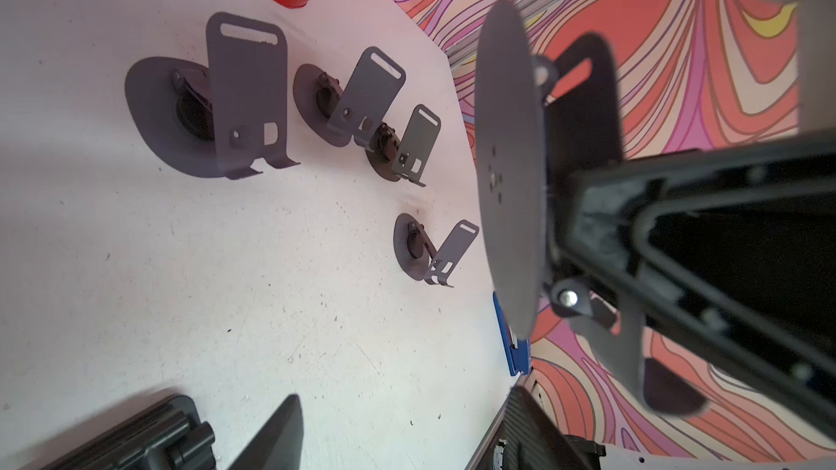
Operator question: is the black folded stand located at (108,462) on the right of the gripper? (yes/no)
no
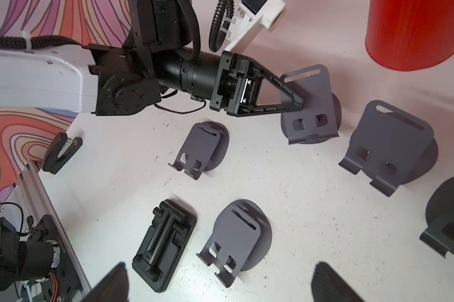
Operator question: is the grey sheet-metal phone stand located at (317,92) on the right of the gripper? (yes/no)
yes
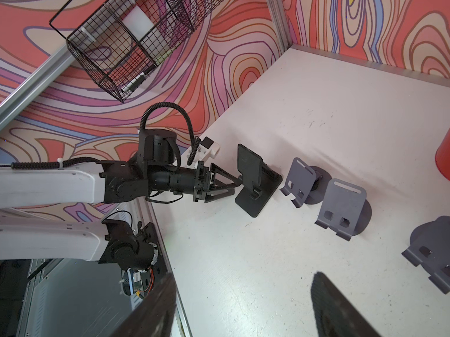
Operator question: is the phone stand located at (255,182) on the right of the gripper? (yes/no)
yes
